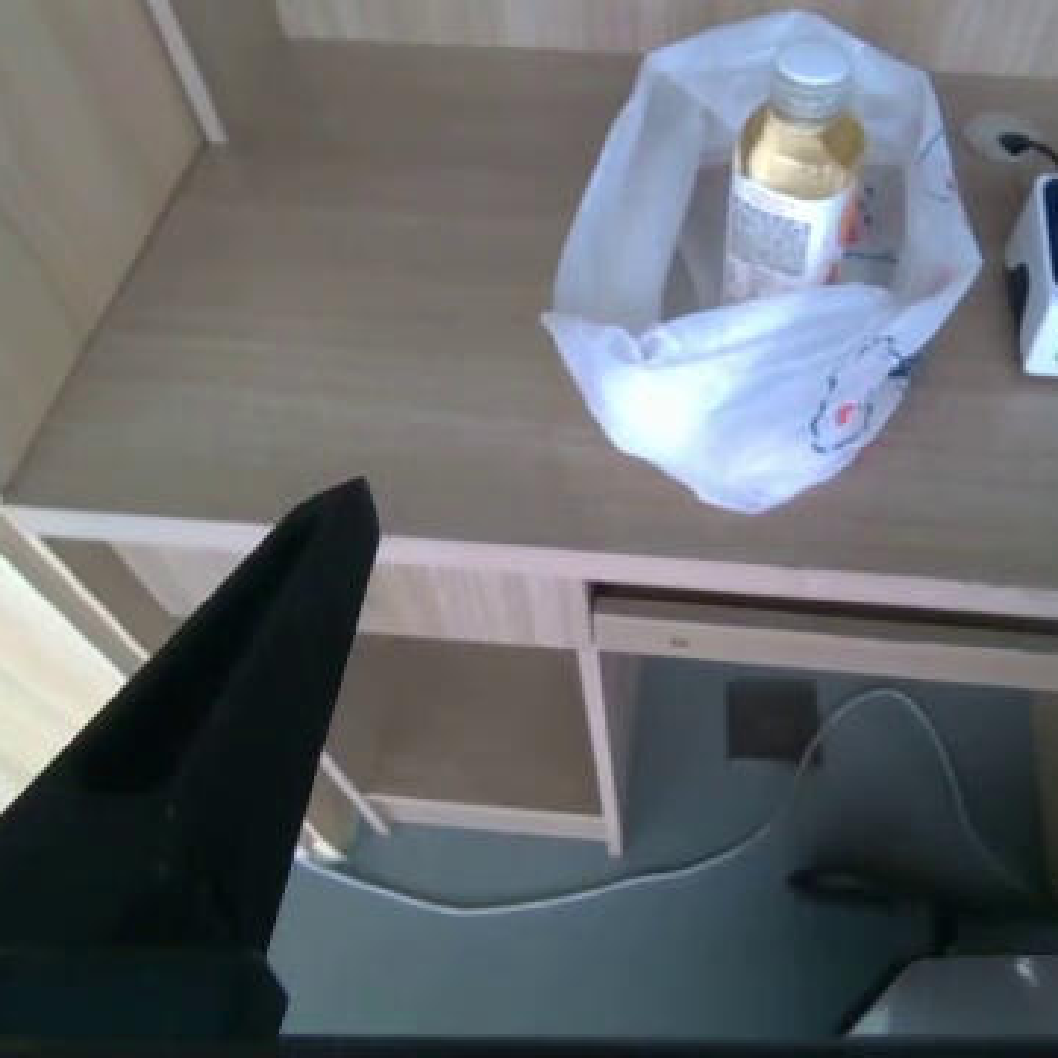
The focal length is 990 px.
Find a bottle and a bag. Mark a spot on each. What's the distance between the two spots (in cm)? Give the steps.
Bottle: at (792, 224), depth ≈ 51.0 cm
Bag: at (747, 392), depth ≈ 47.2 cm
Difference across the image ≈ 9.7 cm
Depth difference = 51.0 - 47.2 = 3.8 cm
Distance = √(difference across the image² + depth difference²) = √(9.7² + 3.8²) = 10.4 cm
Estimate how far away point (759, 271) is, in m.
0.55
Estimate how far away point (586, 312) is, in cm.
55.4
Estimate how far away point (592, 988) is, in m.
1.06
